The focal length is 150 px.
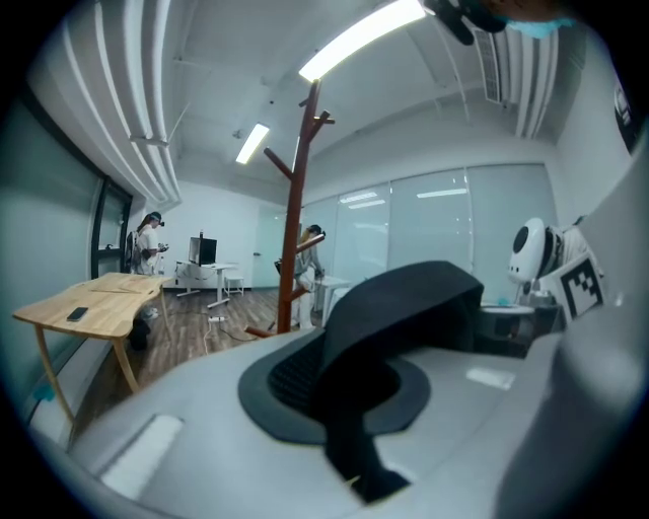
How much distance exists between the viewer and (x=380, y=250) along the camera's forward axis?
2.381 metres

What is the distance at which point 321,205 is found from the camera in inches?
138.17

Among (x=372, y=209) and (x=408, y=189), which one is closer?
(x=408, y=189)

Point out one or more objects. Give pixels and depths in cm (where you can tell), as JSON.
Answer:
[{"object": "black cloth", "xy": [401, 309]}, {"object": "coat rack", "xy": [293, 209], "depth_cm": 35.1}]

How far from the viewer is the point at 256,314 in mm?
2625

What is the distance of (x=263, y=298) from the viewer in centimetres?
364.2

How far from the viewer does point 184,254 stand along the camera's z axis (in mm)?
2816

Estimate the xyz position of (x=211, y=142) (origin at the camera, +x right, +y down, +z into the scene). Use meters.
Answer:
(-2.493, -2.505, 2.433)

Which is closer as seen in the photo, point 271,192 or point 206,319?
point 206,319

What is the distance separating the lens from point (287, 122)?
2272mm

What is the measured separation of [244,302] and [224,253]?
1379 millimetres

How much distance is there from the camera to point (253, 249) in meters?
4.012

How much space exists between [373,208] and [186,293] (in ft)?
14.365

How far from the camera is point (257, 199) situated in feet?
13.156

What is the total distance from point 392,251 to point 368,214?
81.5 centimetres

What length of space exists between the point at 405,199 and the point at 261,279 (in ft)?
13.226

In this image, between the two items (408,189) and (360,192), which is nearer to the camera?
(408,189)

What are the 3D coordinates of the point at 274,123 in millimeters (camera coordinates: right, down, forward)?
(-948, -2500, 2258)
